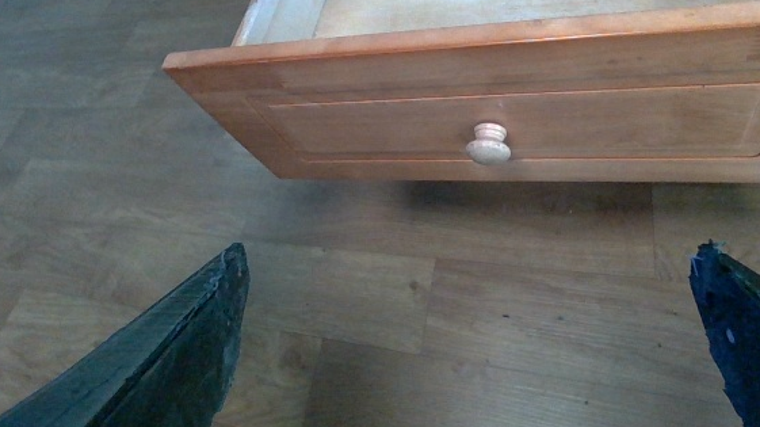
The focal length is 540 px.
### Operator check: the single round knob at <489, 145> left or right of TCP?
right

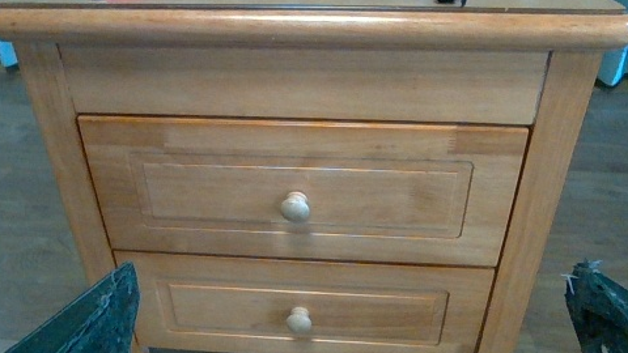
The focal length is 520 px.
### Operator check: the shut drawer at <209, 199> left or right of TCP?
left

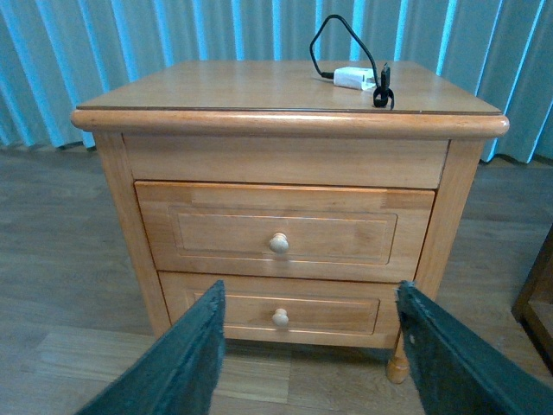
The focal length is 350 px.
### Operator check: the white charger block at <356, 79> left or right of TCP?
right

